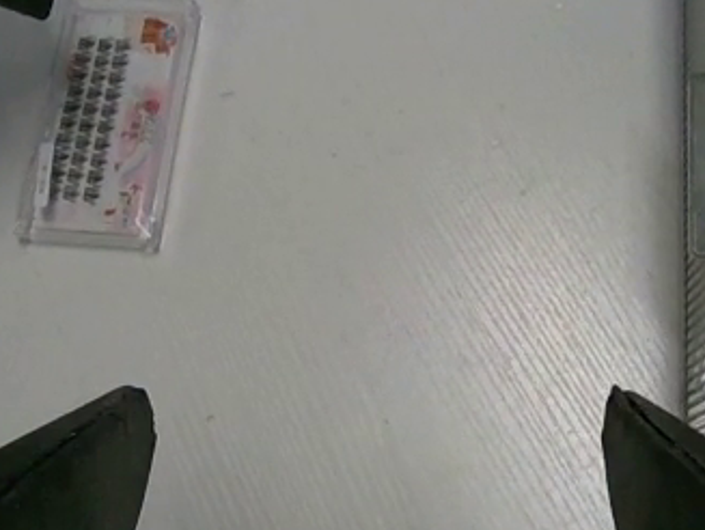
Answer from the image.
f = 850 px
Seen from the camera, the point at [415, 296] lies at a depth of 34.6 cm.
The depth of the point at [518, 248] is 34.6 cm.
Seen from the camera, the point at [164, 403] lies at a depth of 34.8 cm.
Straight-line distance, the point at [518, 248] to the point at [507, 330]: 3.5 cm.
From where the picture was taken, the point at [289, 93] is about 38.3 cm away.
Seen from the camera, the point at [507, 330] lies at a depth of 33.6 cm.
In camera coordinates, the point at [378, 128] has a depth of 37.2 cm.
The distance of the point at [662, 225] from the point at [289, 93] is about 17.1 cm.
